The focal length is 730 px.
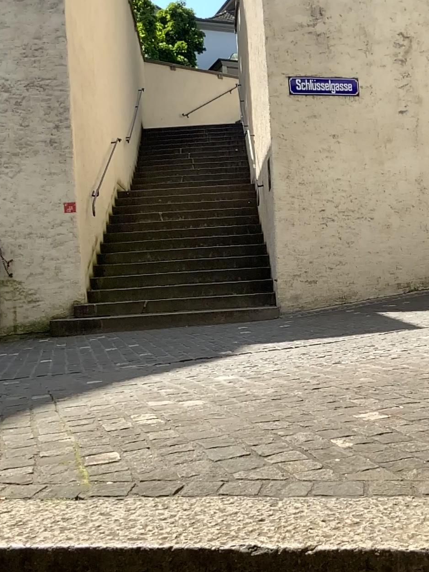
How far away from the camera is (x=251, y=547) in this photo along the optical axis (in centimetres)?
127

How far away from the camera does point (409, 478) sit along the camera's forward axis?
1.58 m

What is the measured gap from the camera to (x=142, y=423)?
7.71 feet

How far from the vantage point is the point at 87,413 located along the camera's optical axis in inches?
102

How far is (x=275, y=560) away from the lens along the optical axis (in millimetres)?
1246

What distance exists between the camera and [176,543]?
130 centimetres

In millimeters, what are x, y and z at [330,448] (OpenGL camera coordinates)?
(306, -428, -1892)

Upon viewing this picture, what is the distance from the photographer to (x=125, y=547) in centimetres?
131

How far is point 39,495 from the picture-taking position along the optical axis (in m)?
1.66

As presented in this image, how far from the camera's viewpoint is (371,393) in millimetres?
2658
